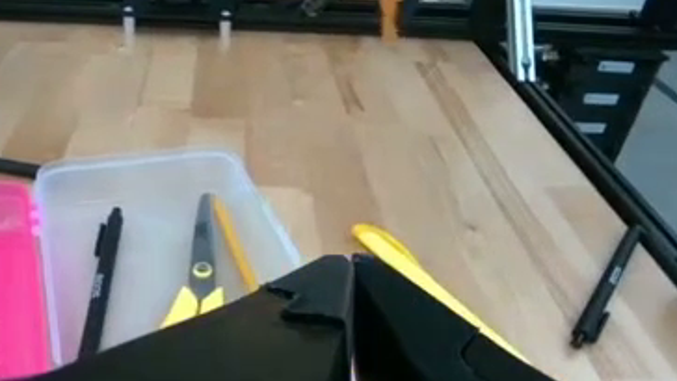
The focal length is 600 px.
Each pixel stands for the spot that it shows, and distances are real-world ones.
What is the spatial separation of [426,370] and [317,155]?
43.6 cm

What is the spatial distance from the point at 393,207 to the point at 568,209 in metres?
0.14

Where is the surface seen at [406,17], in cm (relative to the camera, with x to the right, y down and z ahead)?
(3.6, -9.4, 33.1)

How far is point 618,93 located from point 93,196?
27.30 inches

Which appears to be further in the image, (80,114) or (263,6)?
(263,6)

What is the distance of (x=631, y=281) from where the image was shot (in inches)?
16.66

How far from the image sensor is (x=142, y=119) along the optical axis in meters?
0.51

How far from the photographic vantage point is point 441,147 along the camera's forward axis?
1.755 feet

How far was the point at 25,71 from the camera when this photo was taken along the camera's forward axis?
0.55 metres

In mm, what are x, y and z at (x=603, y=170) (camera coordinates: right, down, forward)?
(220, -18, 530)

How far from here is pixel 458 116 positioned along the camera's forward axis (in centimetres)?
59.0

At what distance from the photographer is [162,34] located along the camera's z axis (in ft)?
2.19

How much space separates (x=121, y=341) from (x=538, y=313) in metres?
0.25

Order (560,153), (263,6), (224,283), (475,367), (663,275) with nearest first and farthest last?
(475,367)
(224,283)
(663,275)
(560,153)
(263,6)

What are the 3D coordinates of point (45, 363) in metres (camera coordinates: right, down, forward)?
(-0.150, 0.089, 0.295)

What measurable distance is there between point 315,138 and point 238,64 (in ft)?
0.52

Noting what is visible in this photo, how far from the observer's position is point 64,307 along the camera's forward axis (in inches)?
12.64

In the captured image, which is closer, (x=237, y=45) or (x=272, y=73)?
(x=272, y=73)

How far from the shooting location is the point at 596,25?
0.80m

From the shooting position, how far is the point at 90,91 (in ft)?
1.76

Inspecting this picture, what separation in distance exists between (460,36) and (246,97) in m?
0.32

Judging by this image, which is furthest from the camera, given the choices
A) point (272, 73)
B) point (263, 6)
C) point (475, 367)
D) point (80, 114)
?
point (263, 6)

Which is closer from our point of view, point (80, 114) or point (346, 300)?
point (346, 300)
